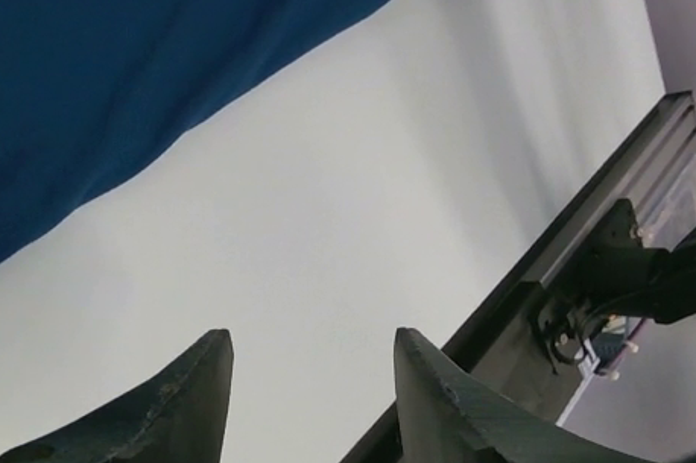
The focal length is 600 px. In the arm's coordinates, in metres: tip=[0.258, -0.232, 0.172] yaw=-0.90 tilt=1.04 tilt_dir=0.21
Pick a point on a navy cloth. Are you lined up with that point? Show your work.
Navy cloth: at (23, 73)
Where the gripper would land, going straight down: (101, 312)
Error right in the image ≈ -0.036 m
Error up in the image ≈ 0.105 m
Image right, in the arm's axes = (cos(yaw), sin(yaw)) = (cos(-0.90), sin(-0.90)) = (0.622, -0.783)
Image up, in the arm's axes = (-sin(yaw), cos(yaw)) = (0.783, 0.622)
Move = error right * image right + error up * image up = -0.036 * (0.622, -0.783) + 0.105 * (0.783, 0.622) = (0.060, 0.093) m
Goal = tip + move = (0.258, -0.232) + (0.060, 0.093) = (0.318, -0.139) m
Distance to move = sqrt(0.060^2 + 0.093^2) = 0.111 m
Lined up (within 0.02 m)? 0.111 >= 0.02, so no
